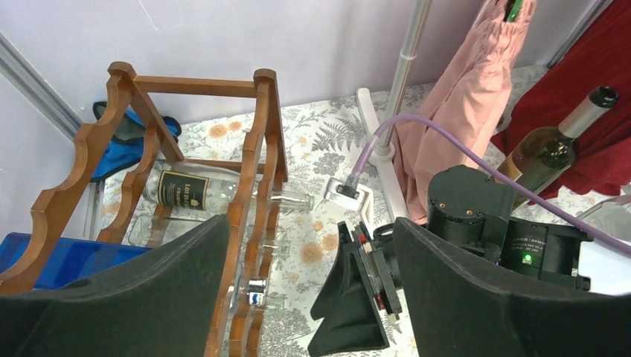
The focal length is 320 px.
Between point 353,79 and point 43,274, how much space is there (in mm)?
656

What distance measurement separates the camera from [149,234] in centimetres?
56.7

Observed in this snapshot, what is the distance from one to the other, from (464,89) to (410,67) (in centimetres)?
16.8

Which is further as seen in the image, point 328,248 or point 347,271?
point 328,248

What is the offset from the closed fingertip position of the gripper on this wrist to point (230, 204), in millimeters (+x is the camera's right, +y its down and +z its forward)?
(-90, 6, 193)

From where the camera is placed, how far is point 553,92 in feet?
2.028

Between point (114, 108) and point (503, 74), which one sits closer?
point (503, 74)

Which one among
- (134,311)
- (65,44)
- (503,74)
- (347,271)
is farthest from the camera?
(65,44)

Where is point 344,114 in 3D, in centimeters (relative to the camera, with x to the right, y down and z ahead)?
(6.4, -15.8, 75.6)

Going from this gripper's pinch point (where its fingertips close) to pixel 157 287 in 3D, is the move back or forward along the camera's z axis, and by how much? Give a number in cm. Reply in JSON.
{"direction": "back", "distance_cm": 6.6}

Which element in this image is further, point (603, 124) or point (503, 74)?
point (603, 124)

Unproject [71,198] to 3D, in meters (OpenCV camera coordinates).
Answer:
(-0.283, 0.020, 0.365)

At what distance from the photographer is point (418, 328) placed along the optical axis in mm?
115

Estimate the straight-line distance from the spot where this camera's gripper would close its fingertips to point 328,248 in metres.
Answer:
0.446

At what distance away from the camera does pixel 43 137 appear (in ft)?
1.876

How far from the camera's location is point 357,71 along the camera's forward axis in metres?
0.733

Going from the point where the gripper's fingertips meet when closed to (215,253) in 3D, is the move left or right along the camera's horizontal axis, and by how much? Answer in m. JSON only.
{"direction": "left", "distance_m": 0.039}

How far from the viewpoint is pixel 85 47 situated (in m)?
0.539

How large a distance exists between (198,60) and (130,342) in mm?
632

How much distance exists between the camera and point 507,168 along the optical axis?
52.3 centimetres

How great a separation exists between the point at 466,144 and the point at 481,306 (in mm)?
338

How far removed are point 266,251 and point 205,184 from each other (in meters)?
0.153

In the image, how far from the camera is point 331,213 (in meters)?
0.621

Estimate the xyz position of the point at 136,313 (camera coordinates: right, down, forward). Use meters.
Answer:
(-0.042, 0.030, 0.073)

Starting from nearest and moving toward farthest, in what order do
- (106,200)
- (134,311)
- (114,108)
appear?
(134,311)
(114,108)
(106,200)

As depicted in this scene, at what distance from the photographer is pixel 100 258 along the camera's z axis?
0.373 m

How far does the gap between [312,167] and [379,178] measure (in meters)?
0.140
